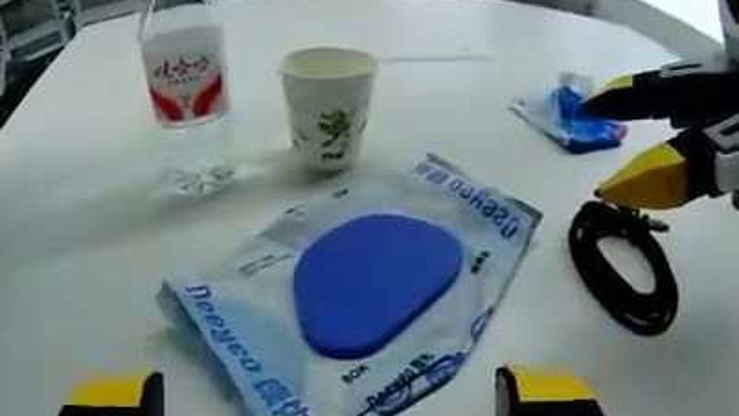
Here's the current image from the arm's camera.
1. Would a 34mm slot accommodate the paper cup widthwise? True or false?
False
